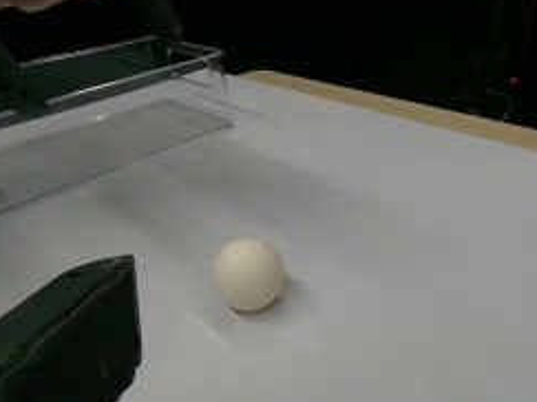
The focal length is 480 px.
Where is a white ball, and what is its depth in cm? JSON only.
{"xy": [248, 261], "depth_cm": 24.8}
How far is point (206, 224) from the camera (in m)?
0.352
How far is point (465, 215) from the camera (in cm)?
34.4
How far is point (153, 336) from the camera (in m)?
0.258
